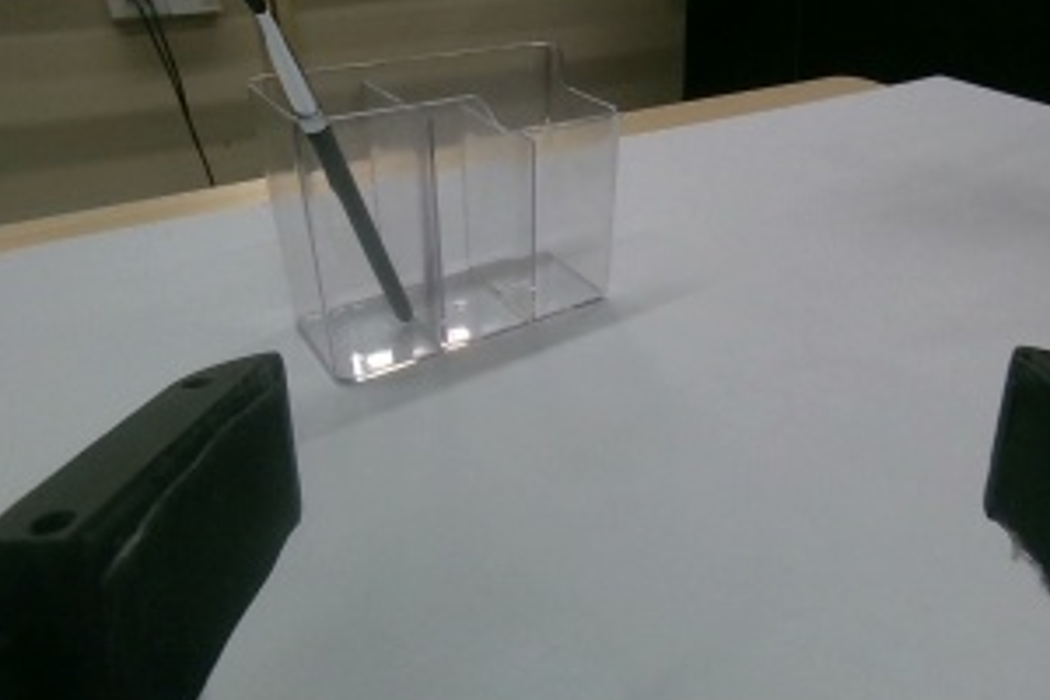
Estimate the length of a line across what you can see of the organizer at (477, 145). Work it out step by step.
Real size ≈ 13.1 cm
Edges: (281, 234), (615, 173)
Size in pixels = √((615 - 281)² + (234 - 173)²) = 340 px
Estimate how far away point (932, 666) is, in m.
0.193
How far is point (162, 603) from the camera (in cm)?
6.2
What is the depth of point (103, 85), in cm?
125.0
